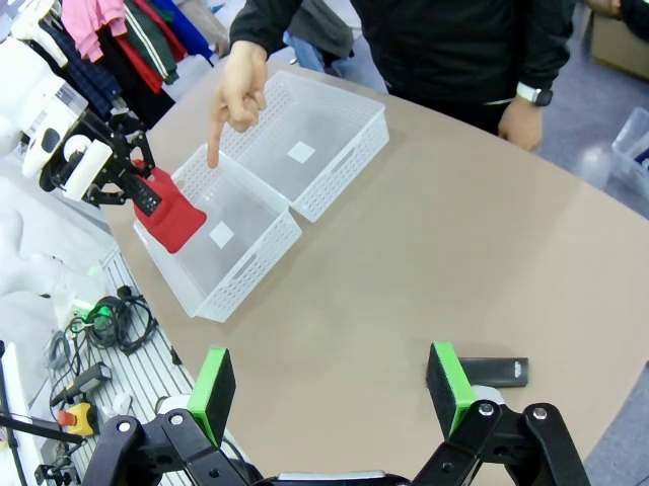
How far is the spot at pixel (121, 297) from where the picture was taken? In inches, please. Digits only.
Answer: 33.8
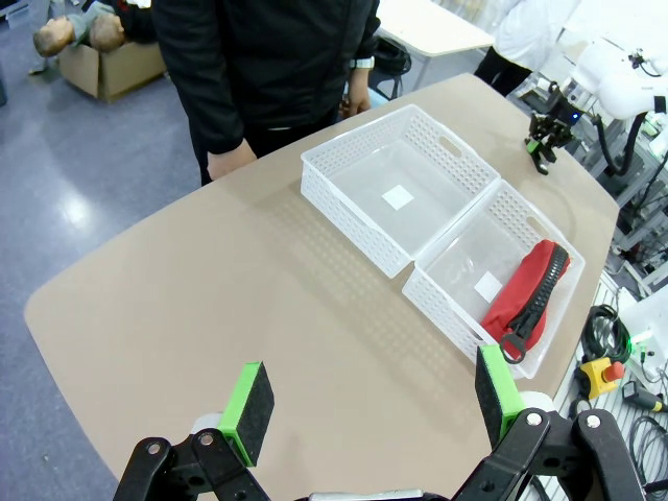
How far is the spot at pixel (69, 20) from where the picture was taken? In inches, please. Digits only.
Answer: 56.0
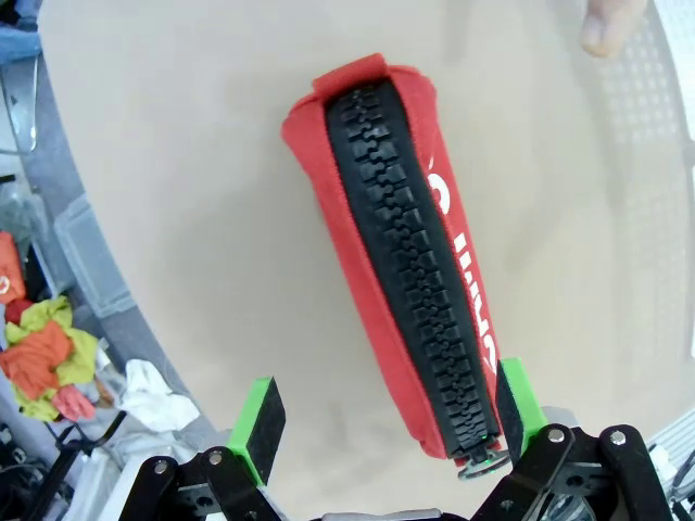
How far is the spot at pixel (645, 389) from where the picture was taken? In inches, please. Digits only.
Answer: 11.4
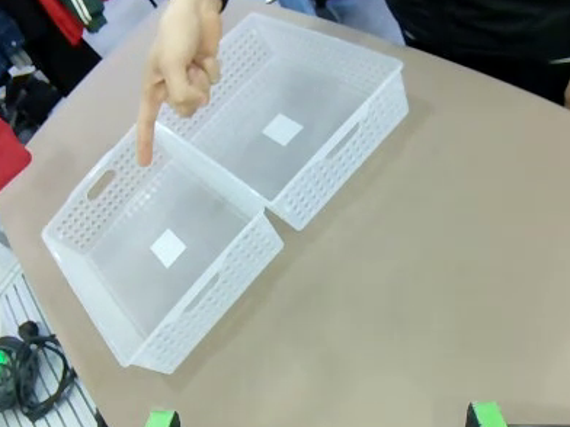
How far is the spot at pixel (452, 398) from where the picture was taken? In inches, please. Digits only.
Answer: 16.2
